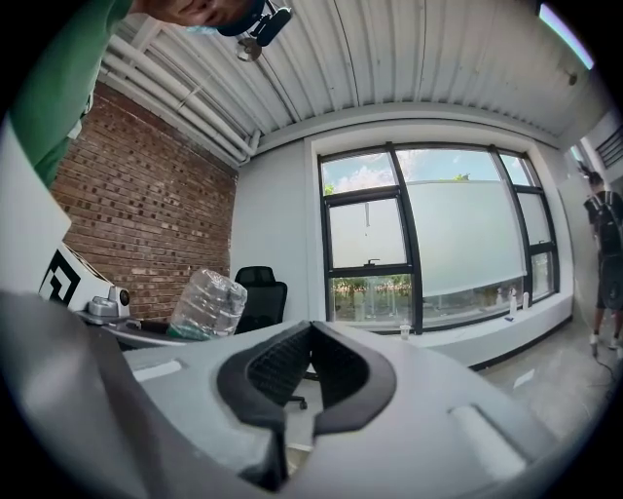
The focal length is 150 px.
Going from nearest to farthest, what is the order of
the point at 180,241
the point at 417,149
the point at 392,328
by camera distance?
the point at 180,241, the point at 392,328, the point at 417,149

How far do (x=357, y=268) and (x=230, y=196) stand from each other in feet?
5.915

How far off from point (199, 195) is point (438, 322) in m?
2.846

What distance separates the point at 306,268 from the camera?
1.336m

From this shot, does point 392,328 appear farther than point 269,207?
No

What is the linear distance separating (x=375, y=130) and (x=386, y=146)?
11.19 inches

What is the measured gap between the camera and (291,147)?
1615mm

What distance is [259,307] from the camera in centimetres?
111.8

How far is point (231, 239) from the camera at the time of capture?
1.708 m

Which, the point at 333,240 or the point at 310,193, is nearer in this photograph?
the point at 310,193

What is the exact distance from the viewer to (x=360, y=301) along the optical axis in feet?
4.733

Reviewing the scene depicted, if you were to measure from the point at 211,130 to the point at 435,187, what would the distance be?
252.0 cm

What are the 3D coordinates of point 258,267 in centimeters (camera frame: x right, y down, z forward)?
(-46.4, 14.9, 121.0)

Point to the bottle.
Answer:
[206, 304]

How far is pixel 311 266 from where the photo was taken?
131.9 centimetres

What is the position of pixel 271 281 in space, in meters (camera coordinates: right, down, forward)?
(-0.348, 0.261, 1.192)

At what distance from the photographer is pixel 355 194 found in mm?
1536

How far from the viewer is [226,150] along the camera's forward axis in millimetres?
1417
